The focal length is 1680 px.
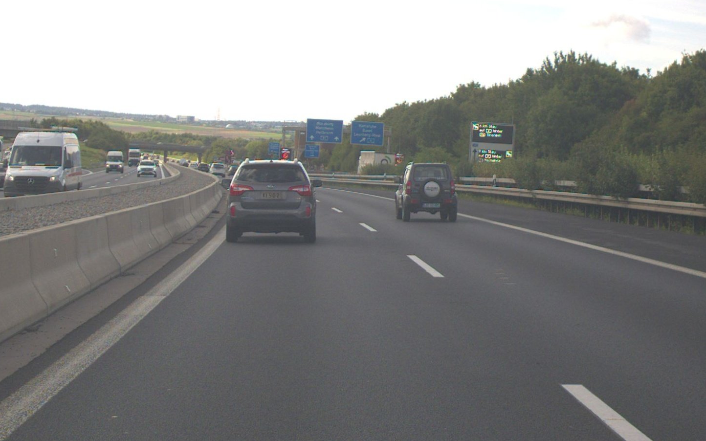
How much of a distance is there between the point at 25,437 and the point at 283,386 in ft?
8.84

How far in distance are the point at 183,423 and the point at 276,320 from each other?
671cm

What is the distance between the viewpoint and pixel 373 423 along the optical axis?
1019 cm

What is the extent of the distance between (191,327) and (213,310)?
236 cm

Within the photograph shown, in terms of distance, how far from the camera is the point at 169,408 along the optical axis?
1071cm

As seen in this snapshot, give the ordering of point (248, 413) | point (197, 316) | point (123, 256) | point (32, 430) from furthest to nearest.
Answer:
point (123, 256) > point (197, 316) > point (248, 413) > point (32, 430)

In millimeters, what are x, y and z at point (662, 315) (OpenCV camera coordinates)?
(3262, 997, 17748)

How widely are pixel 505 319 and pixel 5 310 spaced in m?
5.03

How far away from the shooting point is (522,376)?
41.4ft

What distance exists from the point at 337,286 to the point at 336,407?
10.5m

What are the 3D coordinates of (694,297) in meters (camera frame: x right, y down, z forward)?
(4.05, 0.90, 19.94)

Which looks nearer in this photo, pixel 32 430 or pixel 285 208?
pixel 32 430

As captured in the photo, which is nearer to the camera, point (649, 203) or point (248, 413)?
point (248, 413)

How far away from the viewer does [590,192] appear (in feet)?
189

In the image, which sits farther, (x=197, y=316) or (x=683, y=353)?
(x=197, y=316)

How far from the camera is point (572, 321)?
16977mm

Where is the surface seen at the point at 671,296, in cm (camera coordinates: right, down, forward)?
(377, 90, 1994)

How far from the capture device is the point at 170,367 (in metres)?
12.9

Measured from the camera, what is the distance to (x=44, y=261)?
56.7 feet

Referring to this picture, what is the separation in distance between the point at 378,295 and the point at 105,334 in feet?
18.0

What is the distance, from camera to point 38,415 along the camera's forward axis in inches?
407

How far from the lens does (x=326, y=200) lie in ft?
107

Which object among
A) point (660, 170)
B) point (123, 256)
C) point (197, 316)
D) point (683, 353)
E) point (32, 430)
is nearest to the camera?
point (32, 430)
